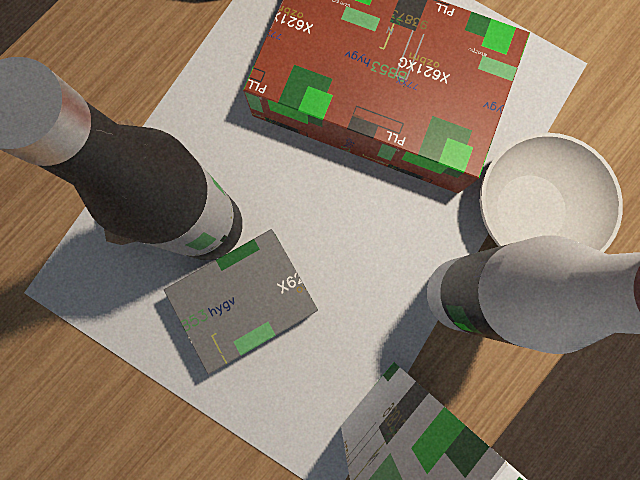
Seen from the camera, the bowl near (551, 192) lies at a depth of 361 millimeters.
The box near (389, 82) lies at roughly 326 millimeters from the camera.
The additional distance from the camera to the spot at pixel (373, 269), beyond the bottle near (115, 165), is 186 millimeters.
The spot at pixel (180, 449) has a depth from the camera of 340 millimeters.
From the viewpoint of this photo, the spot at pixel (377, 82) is 326 millimeters away.
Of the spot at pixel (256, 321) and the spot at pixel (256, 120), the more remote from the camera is the spot at pixel (256, 120).
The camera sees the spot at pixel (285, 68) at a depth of 327 millimeters.
